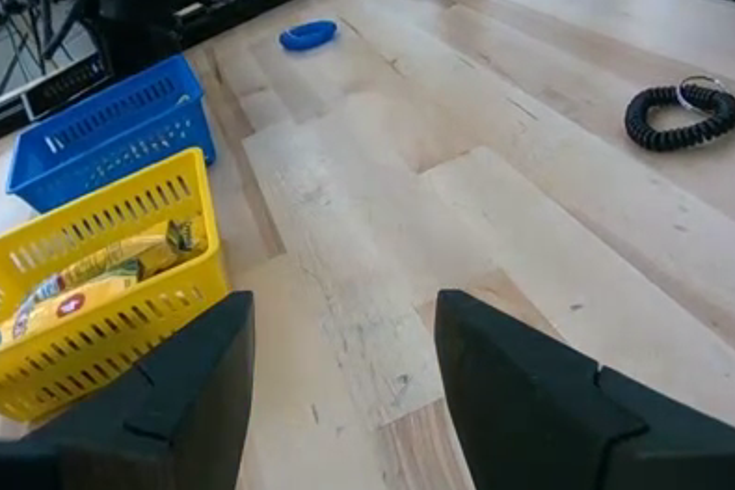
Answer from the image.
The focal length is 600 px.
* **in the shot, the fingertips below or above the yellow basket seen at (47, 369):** above
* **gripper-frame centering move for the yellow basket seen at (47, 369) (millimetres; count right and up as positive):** (-129, -116)
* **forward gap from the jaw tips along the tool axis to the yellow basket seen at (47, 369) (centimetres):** 14.6
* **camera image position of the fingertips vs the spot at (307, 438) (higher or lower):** higher
